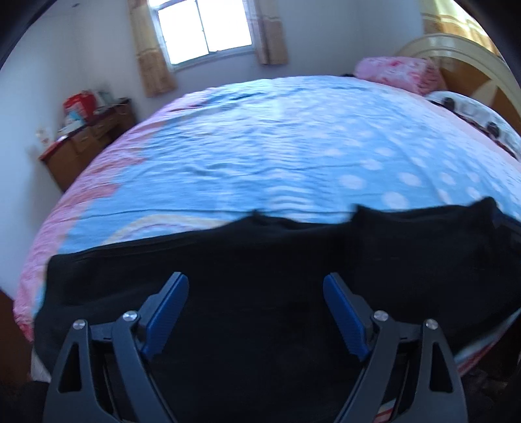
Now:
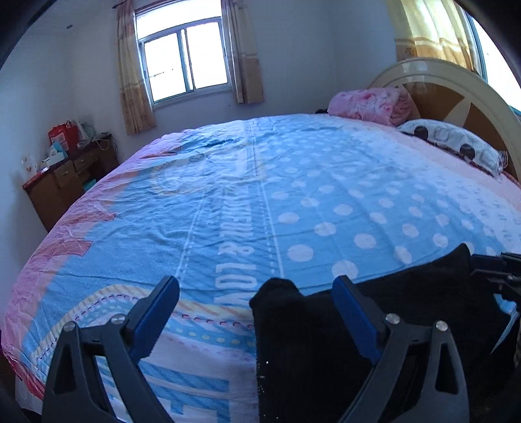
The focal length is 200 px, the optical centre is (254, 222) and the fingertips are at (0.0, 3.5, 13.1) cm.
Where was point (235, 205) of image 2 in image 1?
[278, 141]
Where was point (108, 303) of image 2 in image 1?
[140, 234]
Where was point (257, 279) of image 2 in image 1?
[313, 201]
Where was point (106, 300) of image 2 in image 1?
[138, 231]
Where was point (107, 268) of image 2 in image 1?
[139, 202]
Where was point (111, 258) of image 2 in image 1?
[143, 193]
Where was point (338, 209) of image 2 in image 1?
[380, 150]
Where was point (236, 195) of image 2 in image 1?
[277, 134]
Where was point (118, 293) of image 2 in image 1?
[153, 223]
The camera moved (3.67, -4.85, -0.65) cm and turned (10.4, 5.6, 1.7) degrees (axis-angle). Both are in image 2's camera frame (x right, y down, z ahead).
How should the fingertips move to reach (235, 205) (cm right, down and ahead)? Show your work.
In image 1: (278, 141)
Lens distortion: too large to triangulate
Estimated depth: about 34.3 cm
Right of the camera = (x - centre x) * depth / focal length = (235 - 254) * 34.3 / 200 = -3.3 cm
Down from the camera = (y - centre y) * depth / focal length = (205 - 222) * 34.3 / 200 = -2.9 cm
Offset = (right, down, depth) - fingertips = (-3.3, -2.9, 34.3) - (0.0, 3.5, 13.1) = (-3.3, -6.4, 21.2) cm
Between the fingers? no
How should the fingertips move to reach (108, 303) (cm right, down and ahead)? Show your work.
In image 1: (140, 234)
Lens distortion: too large to triangulate
Estimated depth: about 18.1 cm
Right of the camera: about -18.0 cm
Down from the camera: about 10.0 cm
Offset = (right, down, depth) - fingertips = (-18.0, 10.0, 18.1) - (0.0, 3.5, 13.1) = (-18.0, 6.5, 5.0) cm
Between the fingers? no
